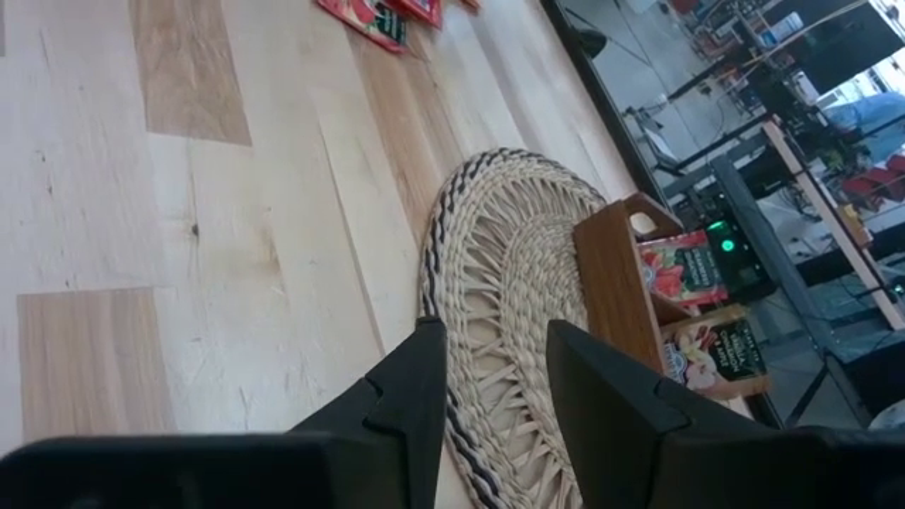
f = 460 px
claw alignment to the red strawberry sachet at (369, 21) (mm) ... 76 to the left, then 101 up
the red strawberry sachet at (369, 21) offset from the fingertips along pointing direction (mm) ... 296
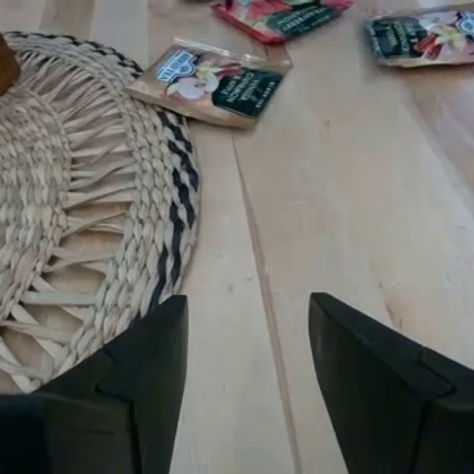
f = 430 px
claw alignment to the red strawberry tea sachet at (271, 28) (mm) ... 28 to the right, then 91 up
the red strawberry tea sachet at (271, 28) offset from the fingertips along pointing direction (mm) ... 205
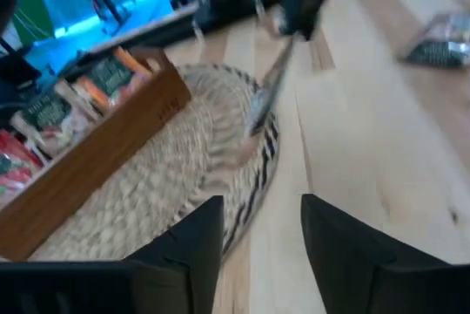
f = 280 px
claw alignment to the wooden tray at (11, 234) (mm) ... 208 to the left, then 88 down
the wooden tray at (11, 234) offset from the fingertips along pointing direction (mm) ... 109
